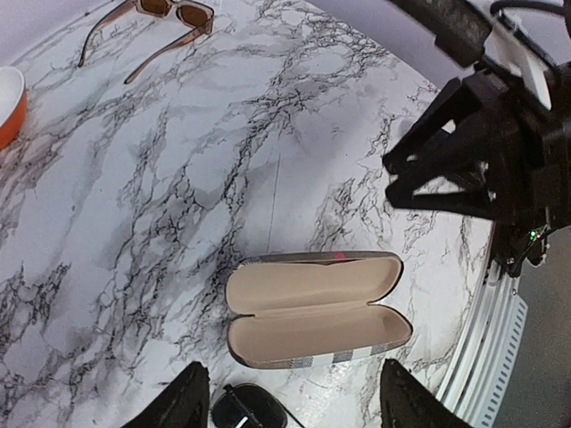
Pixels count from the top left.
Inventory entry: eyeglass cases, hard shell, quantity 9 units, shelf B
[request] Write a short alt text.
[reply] An open eyeglass case and brown sunglasses on a marble-patterned table, with black robotic fingers in view.
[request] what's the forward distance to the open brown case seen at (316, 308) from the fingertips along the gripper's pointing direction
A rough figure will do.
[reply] 15 cm or so.
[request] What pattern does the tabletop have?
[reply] The tabletop has a white marble pattern with grey veins.
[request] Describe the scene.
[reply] An open, empty case with a beige interior lies on a marble-patterned table. A pair of brown sunglasses is near the top, and part of an orange and white item shows at the left edge. Black gripper fingers reach in from the bottom, and a black mechanical hand is at the right.
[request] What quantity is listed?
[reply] The listed quantity is 9 units.
